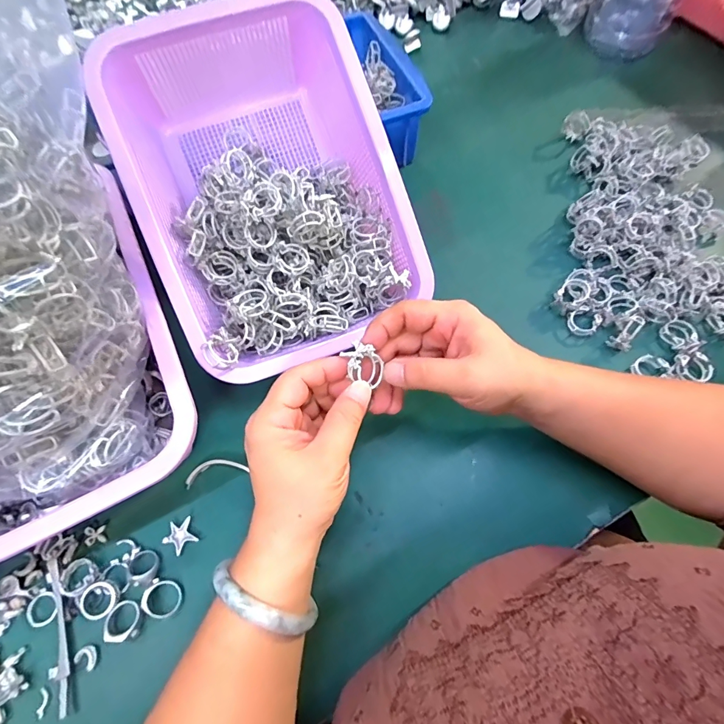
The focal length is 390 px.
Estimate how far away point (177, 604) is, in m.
0.275
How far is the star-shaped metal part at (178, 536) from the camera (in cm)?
29.5
